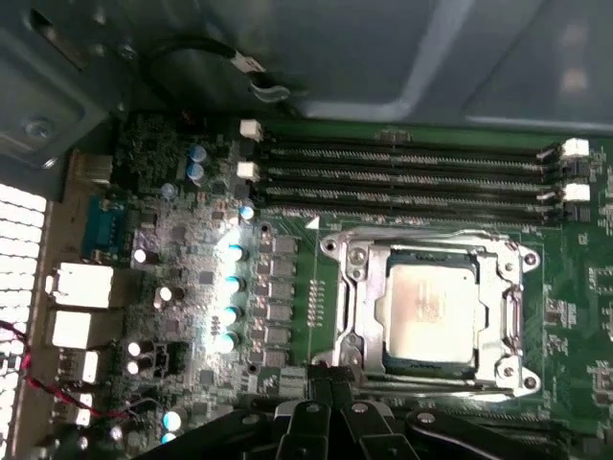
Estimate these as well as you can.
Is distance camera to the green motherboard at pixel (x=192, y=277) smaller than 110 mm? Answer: No
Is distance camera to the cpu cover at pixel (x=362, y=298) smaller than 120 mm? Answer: No
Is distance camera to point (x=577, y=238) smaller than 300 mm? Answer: Yes
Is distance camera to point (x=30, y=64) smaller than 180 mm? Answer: Yes
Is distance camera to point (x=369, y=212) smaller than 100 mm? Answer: No
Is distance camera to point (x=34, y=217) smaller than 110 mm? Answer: No
